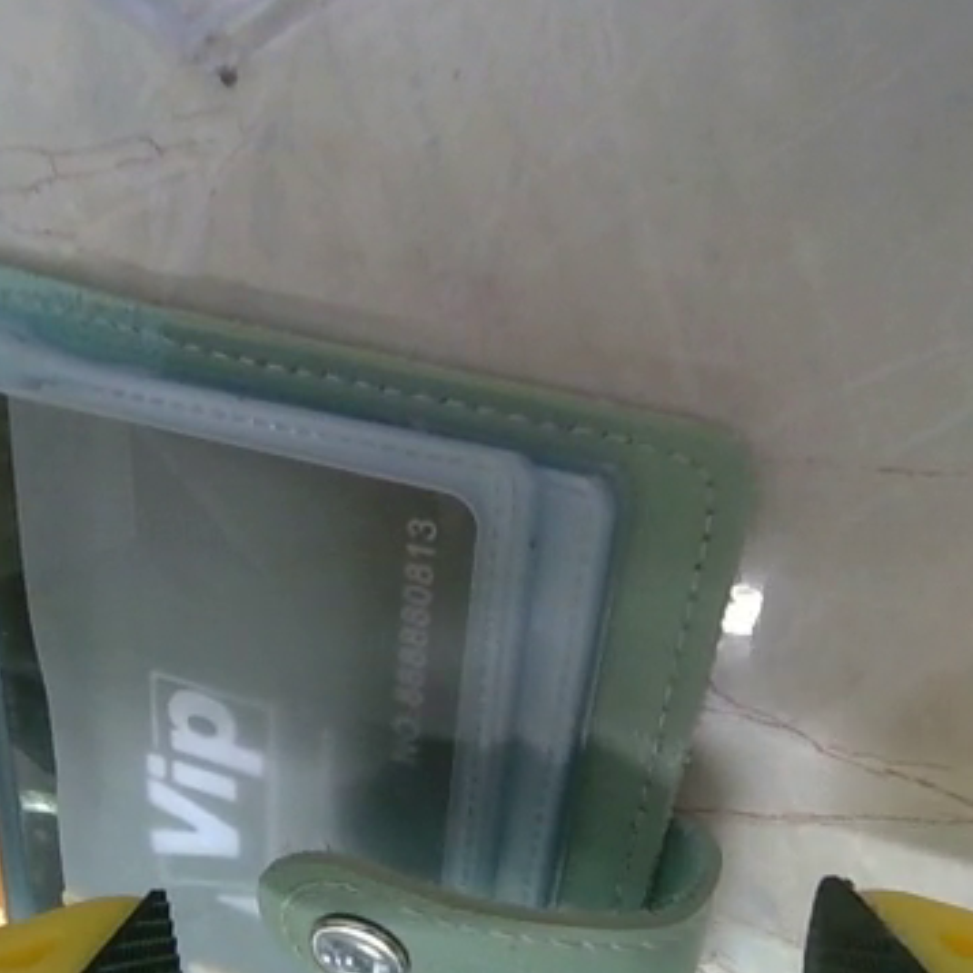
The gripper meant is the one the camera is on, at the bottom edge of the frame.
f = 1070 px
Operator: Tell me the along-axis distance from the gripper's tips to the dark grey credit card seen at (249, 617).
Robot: about 2.6 cm
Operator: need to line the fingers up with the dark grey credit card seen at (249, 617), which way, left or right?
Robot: left
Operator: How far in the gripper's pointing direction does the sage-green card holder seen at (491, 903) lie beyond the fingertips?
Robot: about 0.7 cm
